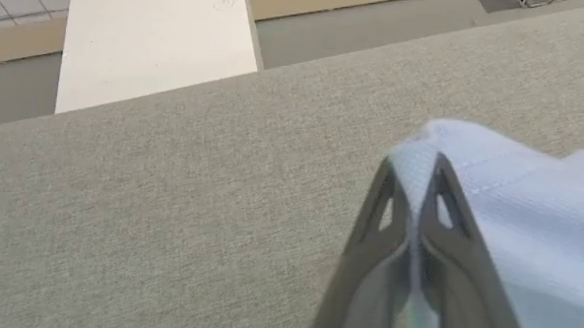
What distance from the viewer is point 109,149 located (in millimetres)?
272

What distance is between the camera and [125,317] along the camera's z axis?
0.700ft

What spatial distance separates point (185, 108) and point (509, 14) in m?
0.711

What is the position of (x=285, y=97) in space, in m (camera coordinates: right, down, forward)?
(-0.004, -0.039, 0.279)

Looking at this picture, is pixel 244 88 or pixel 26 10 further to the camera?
pixel 26 10

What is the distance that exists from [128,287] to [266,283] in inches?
2.26

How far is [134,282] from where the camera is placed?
0.222 m

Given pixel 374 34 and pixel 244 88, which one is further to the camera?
pixel 374 34

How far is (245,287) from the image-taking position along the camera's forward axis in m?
0.211

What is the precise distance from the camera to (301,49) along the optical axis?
80.3cm

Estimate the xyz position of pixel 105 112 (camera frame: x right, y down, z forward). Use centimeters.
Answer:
(-10.3, -3.0, 29.6)

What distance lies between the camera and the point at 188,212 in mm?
238

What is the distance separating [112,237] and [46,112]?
2.020ft

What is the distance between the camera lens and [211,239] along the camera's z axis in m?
0.227

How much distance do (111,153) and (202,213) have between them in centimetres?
6.7

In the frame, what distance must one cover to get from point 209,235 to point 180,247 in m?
0.013

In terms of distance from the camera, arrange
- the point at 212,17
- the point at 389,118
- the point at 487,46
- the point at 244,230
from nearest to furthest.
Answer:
the point at 244,230 → the point at 389,118 → the point at 487,46 → the point at 212,17

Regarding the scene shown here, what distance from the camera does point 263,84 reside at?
0.952ft

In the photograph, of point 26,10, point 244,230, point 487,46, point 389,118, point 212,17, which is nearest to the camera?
point 244,230

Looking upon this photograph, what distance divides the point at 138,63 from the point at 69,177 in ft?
1.241

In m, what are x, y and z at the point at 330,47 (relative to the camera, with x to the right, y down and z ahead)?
(0.063, -0.195, 0.795)

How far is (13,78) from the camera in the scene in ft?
2.714

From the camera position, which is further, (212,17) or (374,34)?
(374,34)
